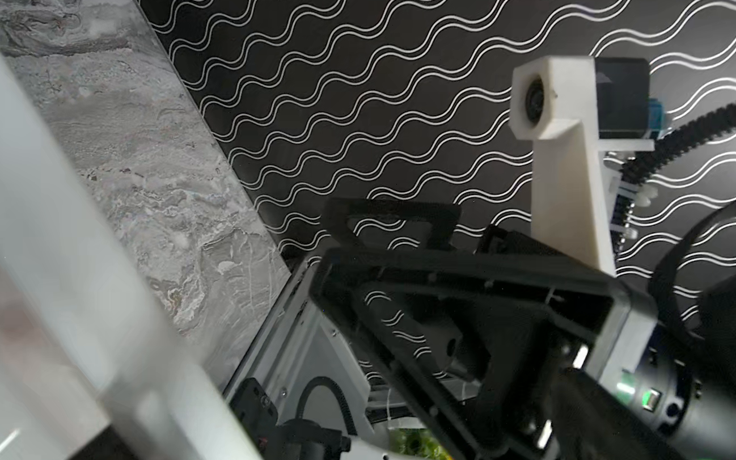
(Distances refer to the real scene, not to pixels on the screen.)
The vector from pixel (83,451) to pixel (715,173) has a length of 568 mm.
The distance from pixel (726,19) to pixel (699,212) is 206 mm.
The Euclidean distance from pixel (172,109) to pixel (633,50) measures 525 mm.
